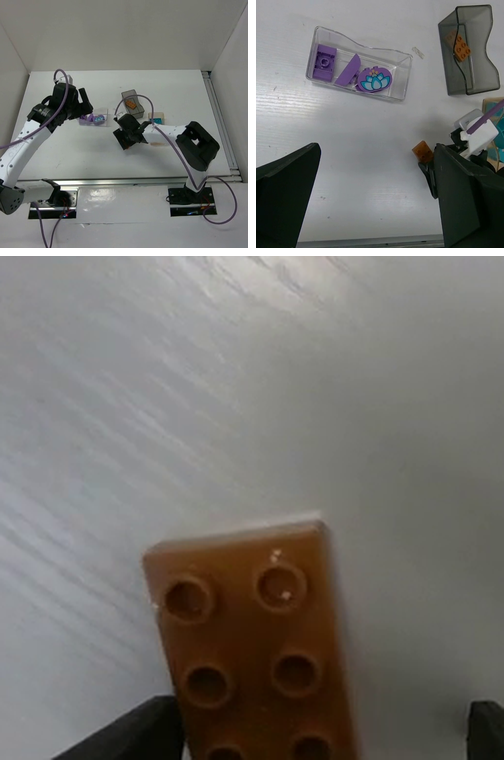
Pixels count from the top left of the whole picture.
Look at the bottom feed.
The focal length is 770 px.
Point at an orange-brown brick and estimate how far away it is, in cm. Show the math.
Location: (259, 687)
Edges: (179, 704), (347, 679)
Span in the image = √((347 - 179)² + (704 - 679)²) = 170 px
Real span ≈ 3.1 cm
Depth = focal length · real span / span in the image = 770 · 3.1 / 170 = 14.0 cm
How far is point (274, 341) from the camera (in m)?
0.127
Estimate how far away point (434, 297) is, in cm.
12.4
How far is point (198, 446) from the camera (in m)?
0.133
